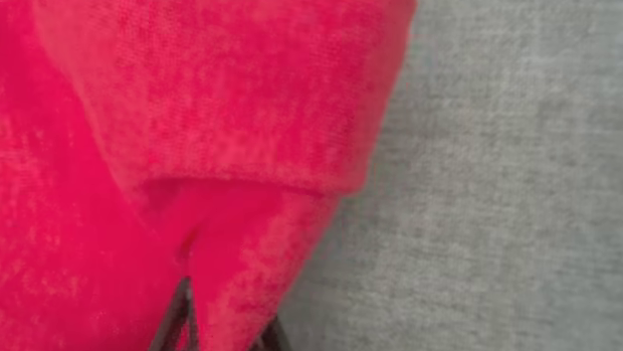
What's the range from the camera to the surface at (446, 91)?
(a) 48.1 cm (b) 11.5 cm (c) 98.5 cm (d) 23.5 cm
-> (b)
What's the range from the camera to the surface at (581, 297)?
(a) 9.8 cm (b) 1.6 cm (c) 3.0 cm (d) 5.4 cm
-> (a)
What's the range from the camera to the surface at (337, 311)?
(a) 10.7 cm (b) 5.6 cm (c) 20.4 cm (d) 38.9 cm
-> (a)
What's the range from the camera to the surface at (333, 260)?
(a) 23.2 cm (b) 5.2 cm (c) 11.0 cm
-> (c)
